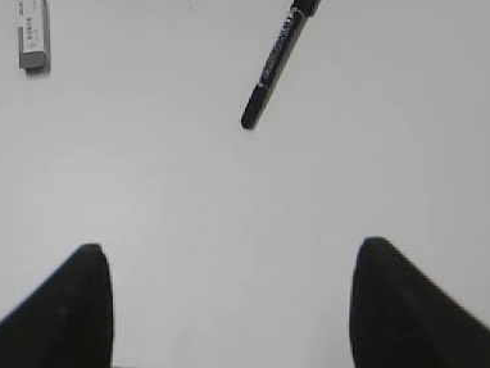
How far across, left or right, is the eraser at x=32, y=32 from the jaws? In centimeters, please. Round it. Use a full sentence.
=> The lateral shift required before the jaws line up with the eraser at x=32, y=32 is 12 centimeters to the left.
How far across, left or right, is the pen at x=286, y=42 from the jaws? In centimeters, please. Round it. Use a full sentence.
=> The lateral shift required before the jaws line up with the pen at x=286, y=42 is 4 centimeters to the right.
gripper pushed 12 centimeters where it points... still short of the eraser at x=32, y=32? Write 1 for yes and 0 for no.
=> 1
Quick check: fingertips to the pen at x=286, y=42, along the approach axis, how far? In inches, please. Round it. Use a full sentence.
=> In the pointing direction, the distance still to close between the jaws and the pen at x=286, y=42 is 11 inches.
